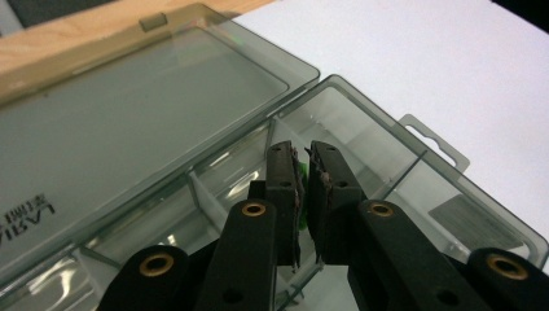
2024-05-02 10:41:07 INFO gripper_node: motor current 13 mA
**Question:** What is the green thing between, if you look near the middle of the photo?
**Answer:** The black gripper's two jaws

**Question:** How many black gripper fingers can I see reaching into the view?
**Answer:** There are two black gripper fingers.

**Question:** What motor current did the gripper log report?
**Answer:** 13 mA

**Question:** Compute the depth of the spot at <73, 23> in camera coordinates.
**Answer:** That's 0.235 m.

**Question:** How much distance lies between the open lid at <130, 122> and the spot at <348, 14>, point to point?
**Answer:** About 0.209 m, straight-line.

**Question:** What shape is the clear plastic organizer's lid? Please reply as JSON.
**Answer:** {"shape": "rectangular"}

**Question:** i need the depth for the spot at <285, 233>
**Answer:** Maybe 0.077 m.

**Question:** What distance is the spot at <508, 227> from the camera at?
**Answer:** That's 0.127 m.

